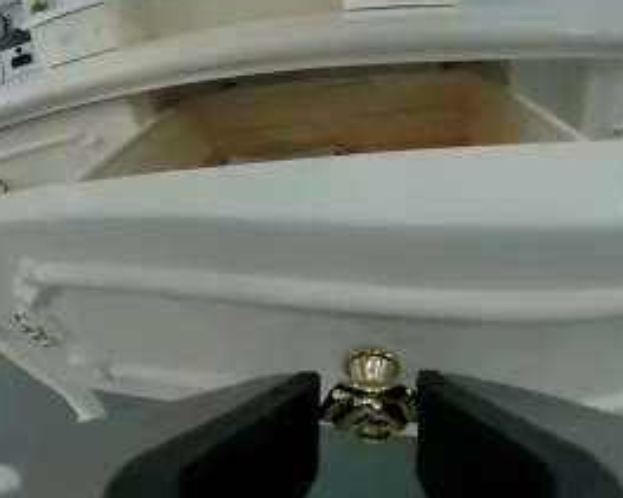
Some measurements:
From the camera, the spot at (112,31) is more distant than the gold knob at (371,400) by 15.1 inches.
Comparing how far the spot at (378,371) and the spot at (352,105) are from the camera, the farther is the spot at (352,105).
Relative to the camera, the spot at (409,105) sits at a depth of 12.7 inches.
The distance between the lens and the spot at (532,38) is 7.5 inches.
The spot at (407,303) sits 4.0 inches from the camera.
